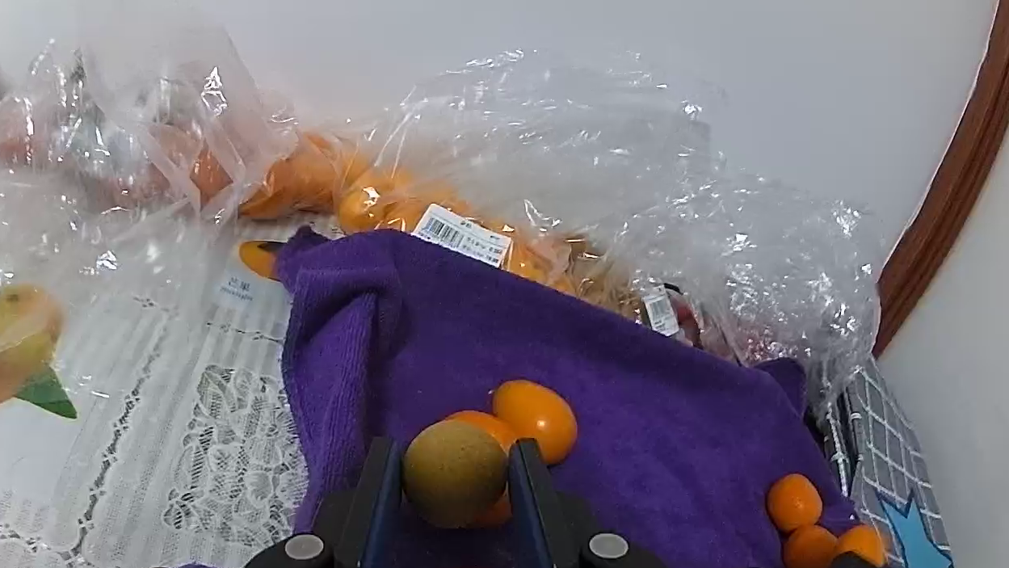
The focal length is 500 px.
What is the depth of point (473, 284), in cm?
26.5
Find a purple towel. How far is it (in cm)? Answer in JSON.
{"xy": [405, 332], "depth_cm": 24.1}
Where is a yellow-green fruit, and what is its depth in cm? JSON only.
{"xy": [454, 467], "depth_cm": 11.5}
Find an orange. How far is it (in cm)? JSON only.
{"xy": [526, 406], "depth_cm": 20.5}
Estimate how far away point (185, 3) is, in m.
0.277
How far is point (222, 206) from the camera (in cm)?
22.7
